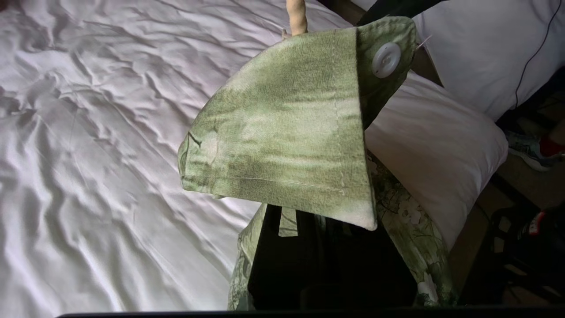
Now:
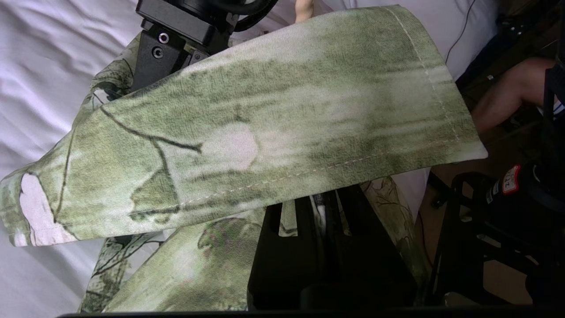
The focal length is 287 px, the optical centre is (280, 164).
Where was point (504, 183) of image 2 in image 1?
[530, 226]
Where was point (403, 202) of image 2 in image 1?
[438, 234]
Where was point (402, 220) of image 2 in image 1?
[435, 249]
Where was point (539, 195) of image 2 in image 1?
[555, 240]
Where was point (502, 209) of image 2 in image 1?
[527, 246]
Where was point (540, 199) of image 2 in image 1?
[556, 243]
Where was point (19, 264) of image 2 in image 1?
[205, 267]
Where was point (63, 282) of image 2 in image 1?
[224, 277]
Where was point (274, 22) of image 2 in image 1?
hidden
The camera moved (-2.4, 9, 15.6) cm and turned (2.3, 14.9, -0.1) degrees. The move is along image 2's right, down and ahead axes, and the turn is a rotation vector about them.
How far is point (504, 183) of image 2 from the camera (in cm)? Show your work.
Match in image 1: (530, 226)
Lens distortion: too large to triangulate
Depth by eye: about 36.8 cm
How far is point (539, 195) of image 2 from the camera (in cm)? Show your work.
Match in image 1: (555, 240)
Lens distortion: too large to triangulate
Depth by eye: about 32.6 cm
